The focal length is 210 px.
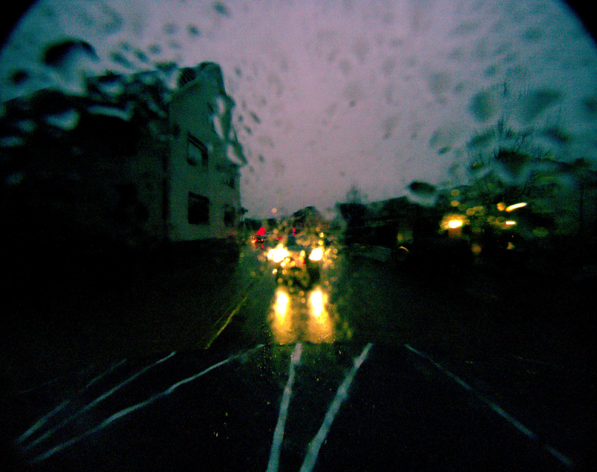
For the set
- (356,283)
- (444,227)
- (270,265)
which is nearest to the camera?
(356,283)

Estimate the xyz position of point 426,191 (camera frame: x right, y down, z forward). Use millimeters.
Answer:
(29516, -10804, 48801)

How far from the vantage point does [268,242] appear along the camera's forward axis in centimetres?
5894

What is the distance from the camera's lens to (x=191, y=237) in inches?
385

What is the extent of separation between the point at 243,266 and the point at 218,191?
4782 mm

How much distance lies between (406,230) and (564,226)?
14.3 m

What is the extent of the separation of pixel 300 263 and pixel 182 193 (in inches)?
235

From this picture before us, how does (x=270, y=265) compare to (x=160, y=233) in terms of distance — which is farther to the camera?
(x=270, y=265)

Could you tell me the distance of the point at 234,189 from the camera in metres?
15.1

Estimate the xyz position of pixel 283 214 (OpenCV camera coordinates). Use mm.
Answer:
(-3567, -5260, 47356)

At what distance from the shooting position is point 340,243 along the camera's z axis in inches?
1354

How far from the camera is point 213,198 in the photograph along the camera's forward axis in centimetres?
1194

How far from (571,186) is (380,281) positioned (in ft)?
78.2

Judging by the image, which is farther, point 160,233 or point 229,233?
point 229,233

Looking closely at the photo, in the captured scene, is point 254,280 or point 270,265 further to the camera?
point 270,265

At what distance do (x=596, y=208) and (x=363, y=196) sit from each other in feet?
69.0

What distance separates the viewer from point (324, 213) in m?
74.9

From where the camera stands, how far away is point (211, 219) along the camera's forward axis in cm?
1176

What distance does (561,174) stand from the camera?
61.4 feet

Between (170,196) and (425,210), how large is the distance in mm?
43224

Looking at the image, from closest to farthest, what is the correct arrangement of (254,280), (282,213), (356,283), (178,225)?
(356,283), (254,280), (178,225), (282,213)

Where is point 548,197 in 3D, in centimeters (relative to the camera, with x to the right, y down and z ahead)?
(2324, -383, 1959)

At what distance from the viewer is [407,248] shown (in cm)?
1098
